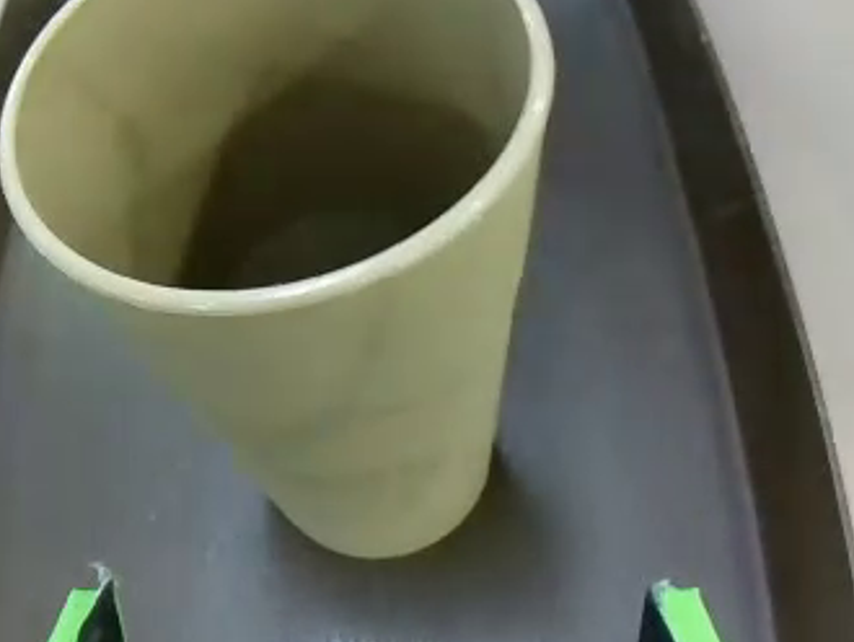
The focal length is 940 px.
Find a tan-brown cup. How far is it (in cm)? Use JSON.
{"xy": [273, 130], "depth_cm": 20.9}
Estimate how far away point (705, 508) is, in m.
0.254
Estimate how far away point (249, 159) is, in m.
0.213
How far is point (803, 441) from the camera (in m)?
0.245
